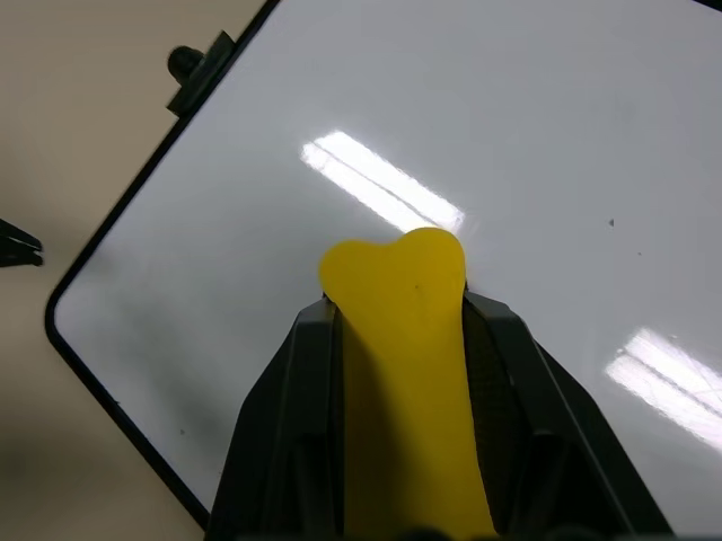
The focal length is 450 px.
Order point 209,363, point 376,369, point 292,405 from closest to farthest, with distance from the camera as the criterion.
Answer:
point 292,405 → point 376,369 → point 209,363

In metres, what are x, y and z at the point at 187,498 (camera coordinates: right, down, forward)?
(-0.047, 0.065, 0.125)

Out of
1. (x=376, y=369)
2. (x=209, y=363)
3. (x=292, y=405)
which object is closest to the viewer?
(x=292, y=405)

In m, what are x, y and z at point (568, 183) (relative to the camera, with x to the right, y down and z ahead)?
(0.057, -0.023, 0.119)

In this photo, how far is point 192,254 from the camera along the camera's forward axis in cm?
13.9

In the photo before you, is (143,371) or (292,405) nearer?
(292,405)

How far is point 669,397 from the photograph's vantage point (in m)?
0.106

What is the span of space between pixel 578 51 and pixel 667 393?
9.4 centimetres

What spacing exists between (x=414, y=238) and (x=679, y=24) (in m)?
0.097

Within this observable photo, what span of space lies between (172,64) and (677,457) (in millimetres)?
187

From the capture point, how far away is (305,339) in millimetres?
77

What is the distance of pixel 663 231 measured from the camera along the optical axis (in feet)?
0.368

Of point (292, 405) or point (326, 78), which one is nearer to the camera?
point (292, 405)

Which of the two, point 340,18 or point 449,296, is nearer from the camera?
point 449,296

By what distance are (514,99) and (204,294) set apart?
108mm

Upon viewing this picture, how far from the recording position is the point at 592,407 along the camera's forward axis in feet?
0.217

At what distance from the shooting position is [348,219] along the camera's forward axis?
132 mm

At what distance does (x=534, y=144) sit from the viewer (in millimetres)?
123

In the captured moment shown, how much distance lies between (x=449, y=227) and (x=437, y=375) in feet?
0.166

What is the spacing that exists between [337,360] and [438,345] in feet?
0.075

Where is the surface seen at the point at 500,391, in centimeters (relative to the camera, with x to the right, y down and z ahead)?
(2.3, 1.9, 7.1)

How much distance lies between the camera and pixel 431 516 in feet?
0.274

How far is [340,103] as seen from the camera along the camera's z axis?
137mm
